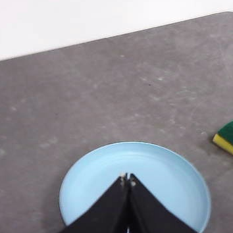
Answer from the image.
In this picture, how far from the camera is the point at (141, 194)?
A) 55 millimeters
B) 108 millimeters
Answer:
B
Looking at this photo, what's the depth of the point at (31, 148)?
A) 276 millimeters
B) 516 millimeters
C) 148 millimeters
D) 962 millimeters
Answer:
B
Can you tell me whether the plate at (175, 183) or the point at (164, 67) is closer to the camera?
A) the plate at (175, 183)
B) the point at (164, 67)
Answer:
A
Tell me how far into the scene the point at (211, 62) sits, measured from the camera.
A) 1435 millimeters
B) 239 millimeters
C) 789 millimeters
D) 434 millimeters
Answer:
C
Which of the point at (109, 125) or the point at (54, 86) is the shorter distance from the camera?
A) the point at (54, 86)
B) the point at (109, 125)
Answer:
B
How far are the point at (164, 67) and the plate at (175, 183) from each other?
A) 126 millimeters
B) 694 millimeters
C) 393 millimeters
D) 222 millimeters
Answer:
C
